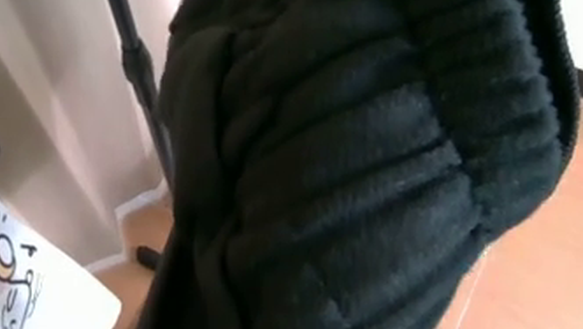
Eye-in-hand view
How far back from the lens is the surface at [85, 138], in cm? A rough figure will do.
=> 108 centimetres
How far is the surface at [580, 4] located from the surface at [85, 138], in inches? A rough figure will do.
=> 47 inches
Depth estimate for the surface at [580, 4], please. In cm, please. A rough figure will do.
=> 150 centimetres
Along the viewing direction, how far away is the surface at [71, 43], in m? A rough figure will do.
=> 0.90 metres
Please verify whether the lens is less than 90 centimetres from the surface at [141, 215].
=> No
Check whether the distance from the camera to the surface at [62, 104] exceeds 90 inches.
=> No
